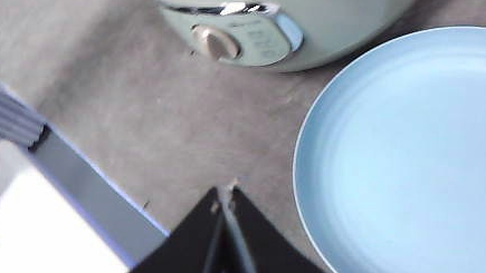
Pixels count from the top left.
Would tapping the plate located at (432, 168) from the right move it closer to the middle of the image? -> yes
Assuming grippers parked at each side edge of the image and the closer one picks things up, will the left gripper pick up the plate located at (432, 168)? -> no
